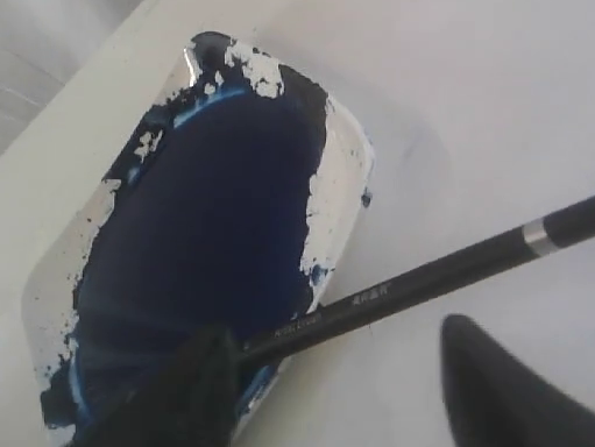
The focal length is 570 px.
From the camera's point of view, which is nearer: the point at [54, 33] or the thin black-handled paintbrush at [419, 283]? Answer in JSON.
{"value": "thin black-handled paintbrush at [419, 283]"}
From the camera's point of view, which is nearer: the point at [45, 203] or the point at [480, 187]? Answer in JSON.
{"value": "point at [480, 187]"}
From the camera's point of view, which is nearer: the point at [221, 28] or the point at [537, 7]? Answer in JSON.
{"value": "point at [537, 7]"}
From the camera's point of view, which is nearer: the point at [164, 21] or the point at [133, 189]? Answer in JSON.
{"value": "point at [133, 189]"}
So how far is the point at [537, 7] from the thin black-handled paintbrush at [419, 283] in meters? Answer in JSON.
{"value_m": 0.137}
